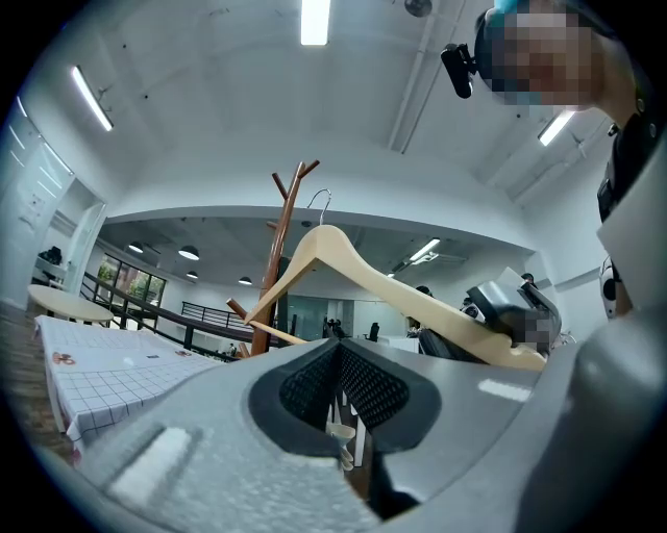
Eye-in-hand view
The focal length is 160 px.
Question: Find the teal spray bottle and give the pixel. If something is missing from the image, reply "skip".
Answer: skip

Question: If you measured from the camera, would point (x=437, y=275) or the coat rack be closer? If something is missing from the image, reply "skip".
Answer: The coat rack.

